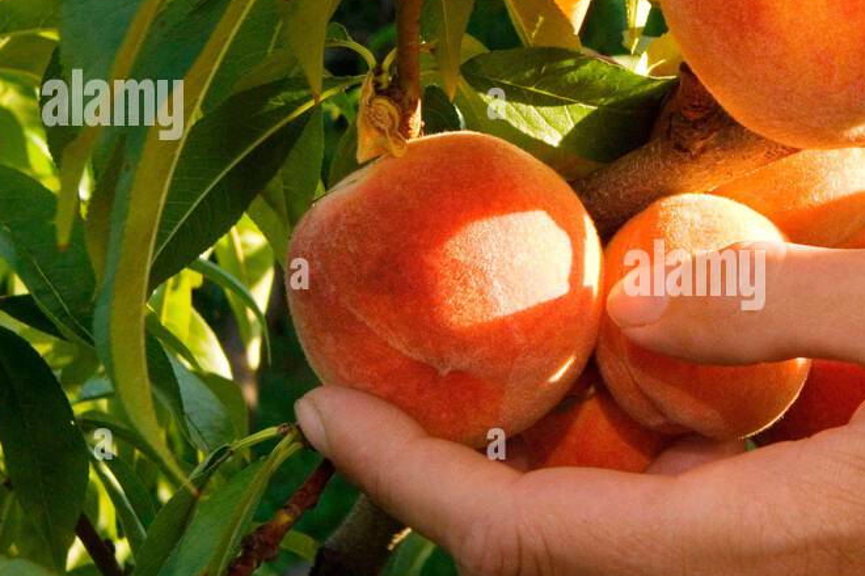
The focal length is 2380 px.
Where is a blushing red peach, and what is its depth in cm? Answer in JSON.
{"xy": [683, 377], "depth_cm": 50.5}
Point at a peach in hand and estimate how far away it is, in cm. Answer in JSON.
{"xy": [448, 286], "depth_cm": 48.1}
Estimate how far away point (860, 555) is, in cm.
47.8
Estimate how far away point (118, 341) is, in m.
0.45
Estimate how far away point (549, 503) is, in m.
0.48
